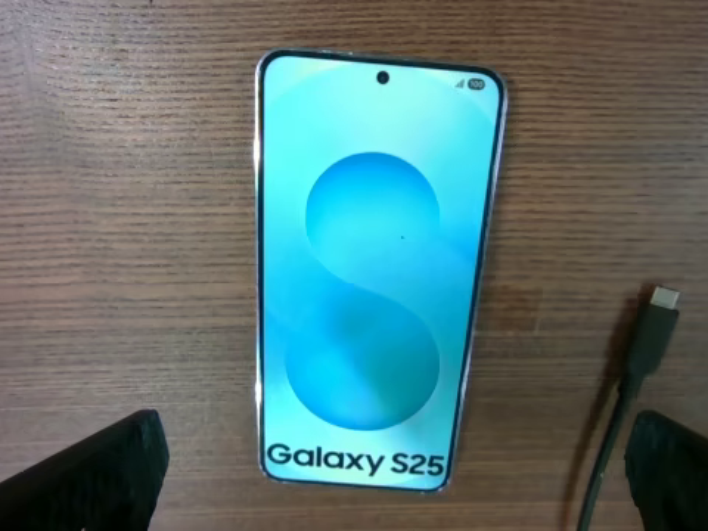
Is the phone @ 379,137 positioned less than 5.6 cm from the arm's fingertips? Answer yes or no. No.
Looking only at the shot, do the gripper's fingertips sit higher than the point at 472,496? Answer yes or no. Yes.
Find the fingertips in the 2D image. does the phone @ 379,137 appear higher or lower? Higher.
